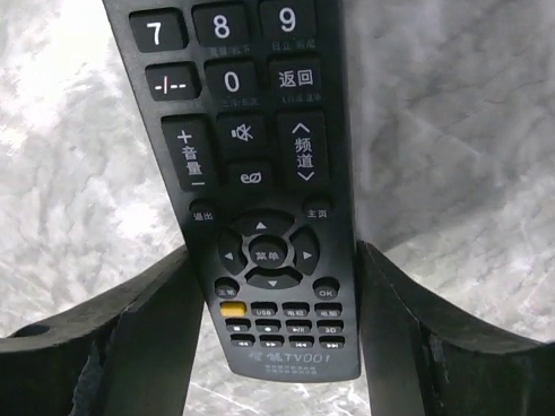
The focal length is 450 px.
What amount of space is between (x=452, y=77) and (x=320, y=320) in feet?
0.259

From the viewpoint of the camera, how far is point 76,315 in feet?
0.283

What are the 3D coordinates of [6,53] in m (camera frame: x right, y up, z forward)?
(-0.070, 0.040, 0.116)

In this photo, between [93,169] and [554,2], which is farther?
[93,169]

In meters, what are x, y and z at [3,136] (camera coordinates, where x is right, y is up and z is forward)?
(-0.081, 0.021, 0.134)

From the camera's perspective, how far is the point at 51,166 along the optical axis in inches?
5.50

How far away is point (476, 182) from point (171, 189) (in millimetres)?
87

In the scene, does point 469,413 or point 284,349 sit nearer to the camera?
point 469,413

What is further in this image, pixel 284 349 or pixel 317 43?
pixel 284 349

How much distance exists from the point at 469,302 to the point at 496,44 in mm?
99

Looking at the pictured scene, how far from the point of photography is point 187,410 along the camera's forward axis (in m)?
0.244

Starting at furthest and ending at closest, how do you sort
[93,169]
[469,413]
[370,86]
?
1. [93,169]
2. [370,86]
3. [469,413]

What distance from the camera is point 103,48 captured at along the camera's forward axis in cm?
11.2

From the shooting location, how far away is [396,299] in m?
0.091

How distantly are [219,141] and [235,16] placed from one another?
0.029 meters

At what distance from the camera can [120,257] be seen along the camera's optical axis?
0.542ft

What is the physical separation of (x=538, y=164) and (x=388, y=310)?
6.8 centimetres

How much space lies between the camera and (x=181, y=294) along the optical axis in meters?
0.118

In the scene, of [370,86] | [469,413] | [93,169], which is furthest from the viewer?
[93,169]

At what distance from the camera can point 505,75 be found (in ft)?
0.350

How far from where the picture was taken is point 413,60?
0.350 feet

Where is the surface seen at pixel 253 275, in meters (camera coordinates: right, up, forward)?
(-0.007, -0.019, 0.126)

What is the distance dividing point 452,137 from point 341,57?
48mm
